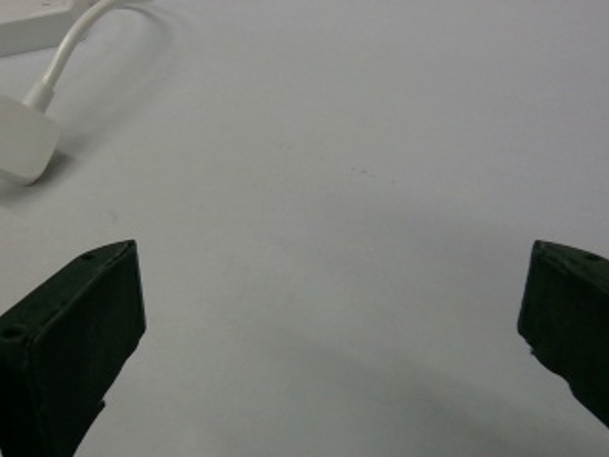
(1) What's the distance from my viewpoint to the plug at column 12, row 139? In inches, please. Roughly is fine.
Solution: ~8 in
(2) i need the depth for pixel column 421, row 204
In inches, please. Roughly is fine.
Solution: ~7 in
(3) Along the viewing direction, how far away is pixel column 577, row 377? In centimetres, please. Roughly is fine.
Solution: ~8 cm
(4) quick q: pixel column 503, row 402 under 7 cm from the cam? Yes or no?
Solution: no
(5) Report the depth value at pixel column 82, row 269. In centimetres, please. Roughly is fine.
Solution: ~7 cm
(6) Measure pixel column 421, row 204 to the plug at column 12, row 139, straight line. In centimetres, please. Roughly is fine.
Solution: ~20 cm
